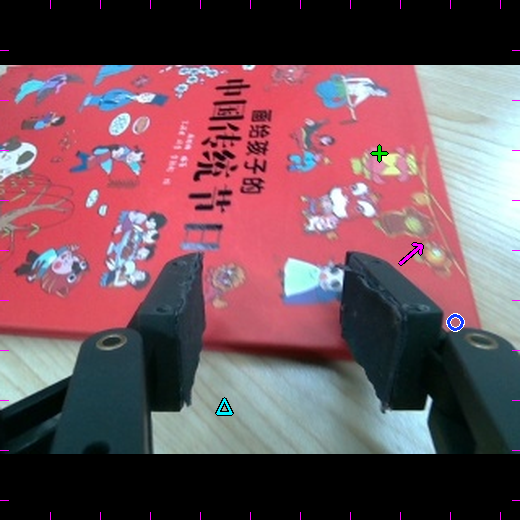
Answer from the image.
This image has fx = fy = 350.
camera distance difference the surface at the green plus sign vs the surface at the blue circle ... 4 cm
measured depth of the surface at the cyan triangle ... 11 cm
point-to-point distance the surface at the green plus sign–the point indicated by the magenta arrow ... 5 cm
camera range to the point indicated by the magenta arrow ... 12 cm
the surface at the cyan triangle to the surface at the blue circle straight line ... 7 cm
